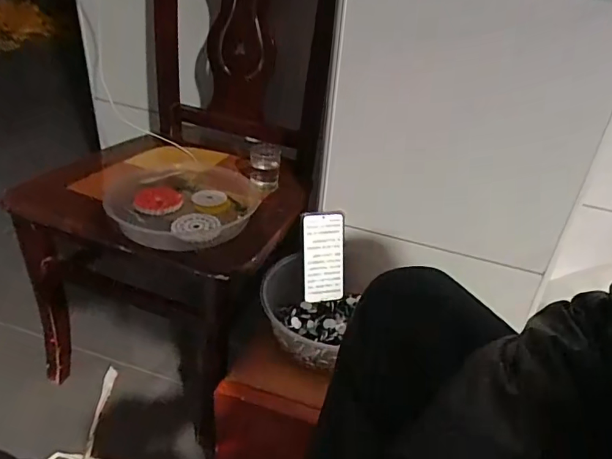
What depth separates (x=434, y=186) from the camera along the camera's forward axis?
0.830m

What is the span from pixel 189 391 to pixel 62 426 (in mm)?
237

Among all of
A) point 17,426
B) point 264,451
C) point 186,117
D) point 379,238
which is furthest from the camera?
point 186,117

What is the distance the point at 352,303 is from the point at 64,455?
0.567m

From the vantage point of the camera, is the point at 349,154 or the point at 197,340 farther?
the point at 197,340

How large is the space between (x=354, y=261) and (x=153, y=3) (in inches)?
22.66

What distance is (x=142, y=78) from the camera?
3.689ft

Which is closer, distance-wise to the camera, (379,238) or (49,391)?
(379,238)

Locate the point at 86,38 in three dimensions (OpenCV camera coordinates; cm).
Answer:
(-47.4, -41.5, 108.1)

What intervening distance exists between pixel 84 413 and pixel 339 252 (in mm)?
579

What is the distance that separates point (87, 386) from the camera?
99.2 cm

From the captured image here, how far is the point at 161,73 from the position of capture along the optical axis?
987 mm

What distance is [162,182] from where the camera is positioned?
2.819 feet

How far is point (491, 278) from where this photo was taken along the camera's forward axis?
0.788 m

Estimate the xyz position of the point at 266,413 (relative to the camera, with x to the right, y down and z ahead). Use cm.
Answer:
(-5.4, 25.8, 68.0)

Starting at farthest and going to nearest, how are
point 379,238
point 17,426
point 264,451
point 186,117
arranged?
1. point 186,117
2. point 17,426
3. point 379,238
4. point 264,451

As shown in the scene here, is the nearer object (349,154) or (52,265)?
(349,154)

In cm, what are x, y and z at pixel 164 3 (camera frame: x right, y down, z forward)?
(-24.0, -38.6, 84.4)

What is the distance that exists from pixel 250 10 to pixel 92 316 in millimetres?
718

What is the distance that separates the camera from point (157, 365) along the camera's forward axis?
1065mm

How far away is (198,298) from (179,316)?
5.2 centimetres

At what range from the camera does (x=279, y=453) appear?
0.689 metres

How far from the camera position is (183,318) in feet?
2.851
